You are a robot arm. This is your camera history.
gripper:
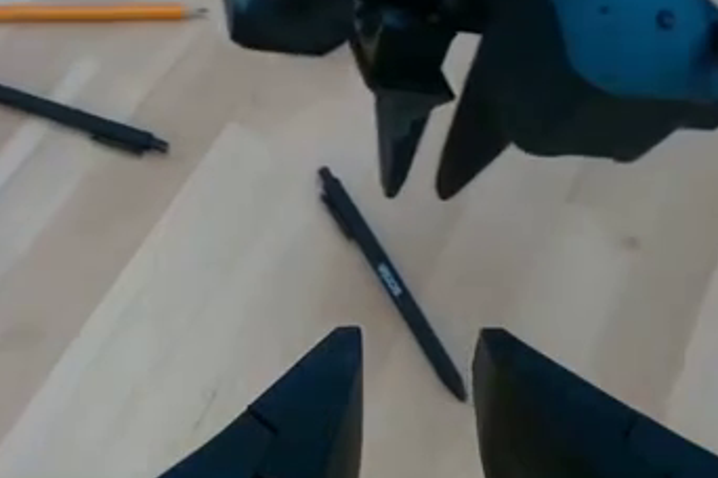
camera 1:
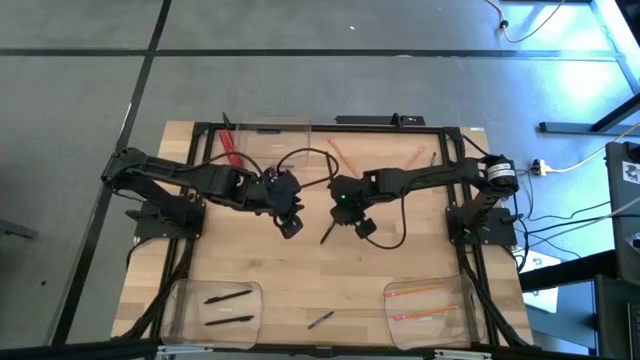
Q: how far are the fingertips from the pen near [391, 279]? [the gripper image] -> roughly 247 mm
